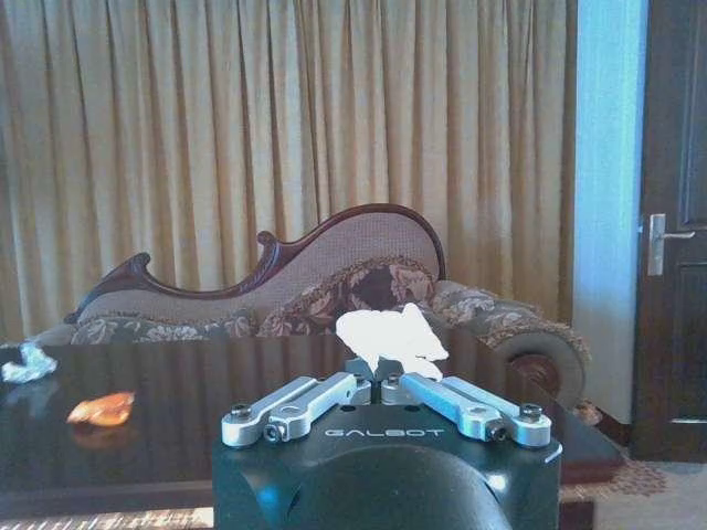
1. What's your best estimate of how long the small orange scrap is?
approx. 61 mm
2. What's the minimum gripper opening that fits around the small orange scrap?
approx. 30 mm
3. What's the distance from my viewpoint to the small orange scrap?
approx. 468 mm
